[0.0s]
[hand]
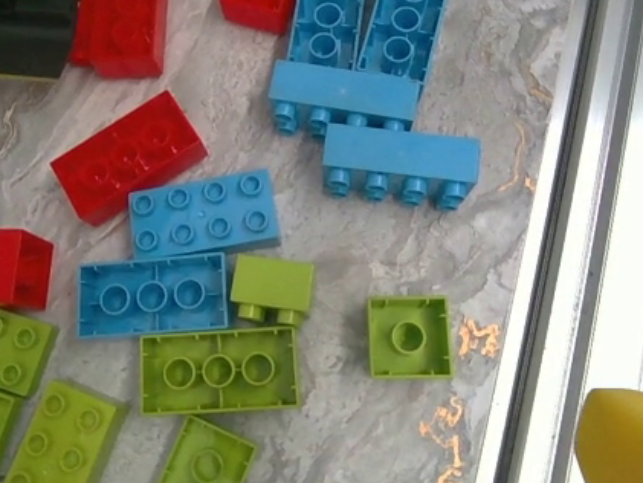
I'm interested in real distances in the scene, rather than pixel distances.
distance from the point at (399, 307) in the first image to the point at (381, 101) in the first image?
8.7 centimeters
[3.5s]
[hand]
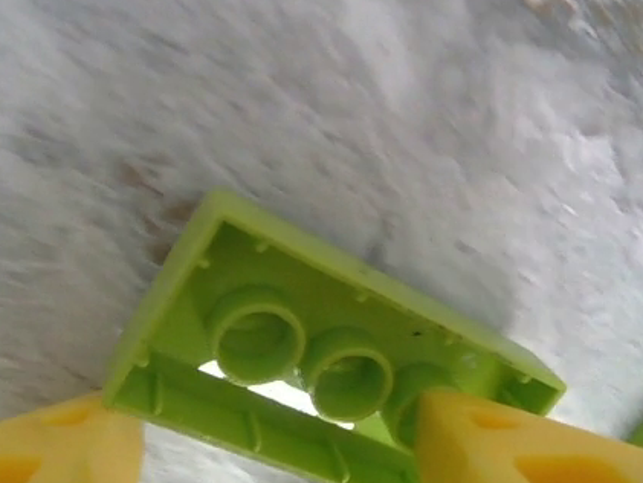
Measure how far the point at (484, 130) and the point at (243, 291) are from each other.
4.4 centimeters
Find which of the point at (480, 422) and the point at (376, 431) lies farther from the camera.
the point at (376, 431)
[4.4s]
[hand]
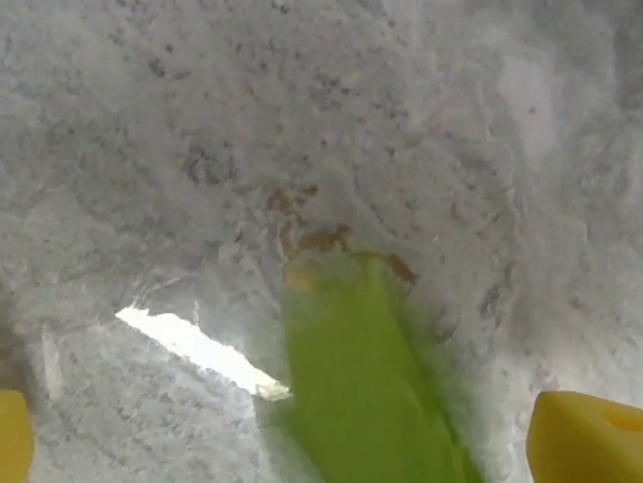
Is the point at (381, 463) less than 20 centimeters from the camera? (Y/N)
Y
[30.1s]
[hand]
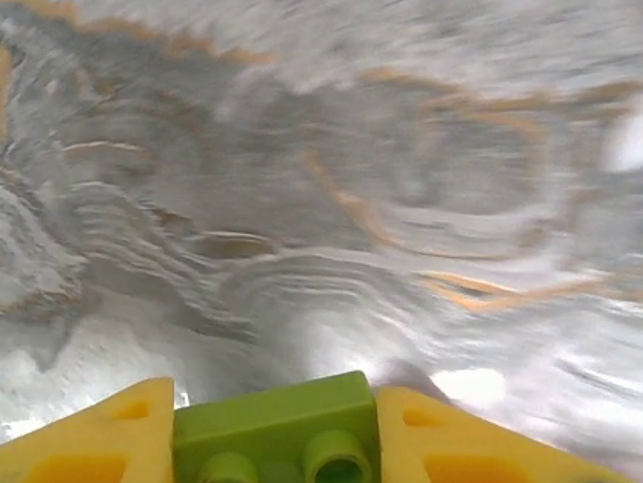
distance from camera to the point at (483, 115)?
12.3 centimeters
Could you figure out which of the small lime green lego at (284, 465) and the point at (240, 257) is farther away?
the point at (240, 257)
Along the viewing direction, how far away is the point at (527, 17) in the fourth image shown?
12.0 centimeters
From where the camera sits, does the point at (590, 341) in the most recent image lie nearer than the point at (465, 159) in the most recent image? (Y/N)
N
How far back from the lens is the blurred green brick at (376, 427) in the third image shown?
10.8 centimeters
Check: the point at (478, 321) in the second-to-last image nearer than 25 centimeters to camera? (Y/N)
Y
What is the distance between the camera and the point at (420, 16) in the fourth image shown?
11.4 centimeters
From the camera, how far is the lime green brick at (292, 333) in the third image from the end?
8.6 centimeters
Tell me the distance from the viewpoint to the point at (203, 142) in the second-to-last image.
8.4 centimeters
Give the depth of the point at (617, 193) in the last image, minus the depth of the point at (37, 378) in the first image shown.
-12.3 centimeters
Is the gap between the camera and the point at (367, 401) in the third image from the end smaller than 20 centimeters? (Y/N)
Y
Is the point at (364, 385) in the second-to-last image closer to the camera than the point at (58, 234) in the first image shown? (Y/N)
Y
